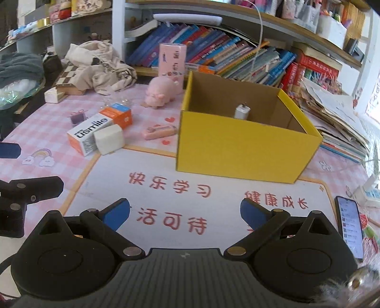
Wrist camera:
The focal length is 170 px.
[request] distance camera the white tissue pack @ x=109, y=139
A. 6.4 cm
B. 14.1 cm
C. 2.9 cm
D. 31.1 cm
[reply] D. 31.1 cm
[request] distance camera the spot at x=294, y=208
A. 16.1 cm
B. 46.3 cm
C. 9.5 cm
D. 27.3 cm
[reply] D. 27.3 cm
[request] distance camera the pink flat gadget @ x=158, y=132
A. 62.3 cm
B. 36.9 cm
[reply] B. 36.9 cm
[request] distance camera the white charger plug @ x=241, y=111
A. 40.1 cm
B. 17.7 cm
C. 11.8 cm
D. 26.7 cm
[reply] A. 40.1 cm
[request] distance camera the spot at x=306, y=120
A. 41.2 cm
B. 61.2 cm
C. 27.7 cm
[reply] C. 27.7 cm
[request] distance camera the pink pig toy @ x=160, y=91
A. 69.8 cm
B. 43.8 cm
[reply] B. 43.8 cm
